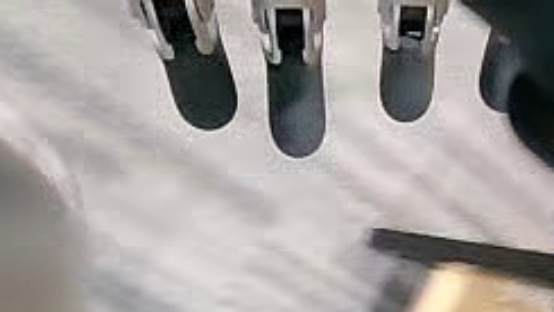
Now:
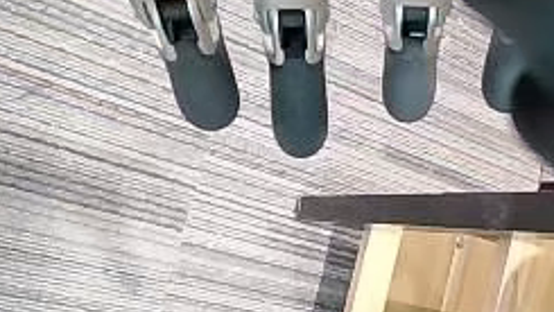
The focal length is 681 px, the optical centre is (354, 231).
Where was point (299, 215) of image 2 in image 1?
[369, 242]
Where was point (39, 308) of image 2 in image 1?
[130, 265]
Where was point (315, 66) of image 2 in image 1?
on the gripper
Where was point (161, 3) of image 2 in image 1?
on the gripper
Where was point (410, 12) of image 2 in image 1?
on the gripper
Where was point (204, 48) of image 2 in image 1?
on the gripper
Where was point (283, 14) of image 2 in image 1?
on the gripper
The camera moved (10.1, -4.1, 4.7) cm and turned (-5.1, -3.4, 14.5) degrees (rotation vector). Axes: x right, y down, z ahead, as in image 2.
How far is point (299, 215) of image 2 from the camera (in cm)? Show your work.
Match in image 1: (369, 242)
Lens distortion: small
With the camera's turn undone = (369, 242) rotated by (5.1, 3.4, -14.5) degrees = (404, 173)
Shift in x = 404 − 299 = 105 px
Pixels from centre = 404 − 354 = 50 px
Depth = (focal length × move right − pixels from centre × move ahead) / shift = (681 × 10.1 − 50 × 4.7) / 105 = (6878.1 − 235) / 105 = 6643.1 / 105 = 63.3 cm
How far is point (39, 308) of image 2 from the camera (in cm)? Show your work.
Match in image 1: (130, 265)
Lens distortion: small
With the camera's turn undone = (130, 265) rotated by (5.1, 3.4, -14.5) degrees = (182, 254)
Shift in x = 182 − 39 = 143 px
Pixels from centre = 182 − 354 = -172 px
Depth = (focal length × move right − pixels from centre × move ahead) / shift = (681 × 10.1 − (-172) × 4.7) / 143 = (6878.1 − (-808.4)) / 143 = 7686.5 / 143 = 53.8 cm
